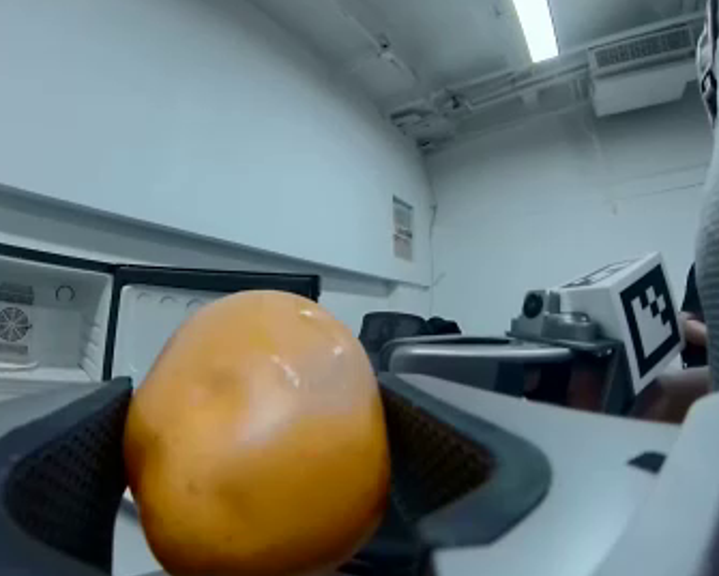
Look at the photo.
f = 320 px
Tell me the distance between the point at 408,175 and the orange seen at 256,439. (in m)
3.21
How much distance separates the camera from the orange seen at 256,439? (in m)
0.08
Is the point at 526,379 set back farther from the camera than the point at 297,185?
No.
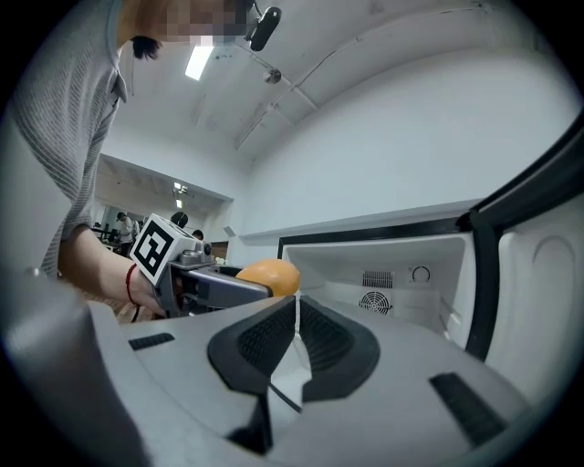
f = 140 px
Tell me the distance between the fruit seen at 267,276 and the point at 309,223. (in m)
0.99
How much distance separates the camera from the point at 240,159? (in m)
2.33
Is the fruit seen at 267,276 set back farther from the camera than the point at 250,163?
No.
